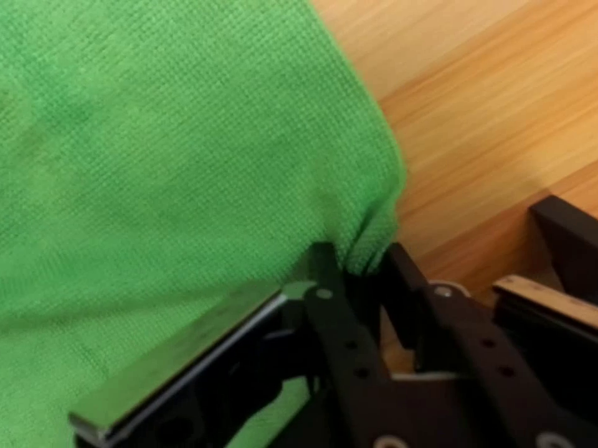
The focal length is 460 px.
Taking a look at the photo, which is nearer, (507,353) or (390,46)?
(507,353)

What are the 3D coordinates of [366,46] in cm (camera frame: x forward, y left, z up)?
(15.1, -2.2, 5.9)

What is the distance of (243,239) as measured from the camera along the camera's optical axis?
167mm

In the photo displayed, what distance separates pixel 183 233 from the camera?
0.547ft

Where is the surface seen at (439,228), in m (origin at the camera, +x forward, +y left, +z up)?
(0.172, -0.052, -0.002)

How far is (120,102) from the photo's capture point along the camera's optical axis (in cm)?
15.1

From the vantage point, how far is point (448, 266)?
0.18 metres

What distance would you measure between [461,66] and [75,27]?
0.412ft

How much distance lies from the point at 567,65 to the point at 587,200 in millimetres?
49

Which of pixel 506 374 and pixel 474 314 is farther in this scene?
pixel 474 314

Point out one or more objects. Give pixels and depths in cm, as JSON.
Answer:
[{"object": "towel", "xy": [137, 155], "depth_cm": 15.6}]

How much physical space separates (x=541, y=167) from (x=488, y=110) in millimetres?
29

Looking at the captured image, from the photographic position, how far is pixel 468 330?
103mm

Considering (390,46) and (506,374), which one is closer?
(506,374)

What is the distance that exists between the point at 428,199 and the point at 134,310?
0.12 meters

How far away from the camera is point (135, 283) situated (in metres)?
0.17

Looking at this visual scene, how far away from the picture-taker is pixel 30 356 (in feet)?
0.60

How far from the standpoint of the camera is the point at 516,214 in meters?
0.17
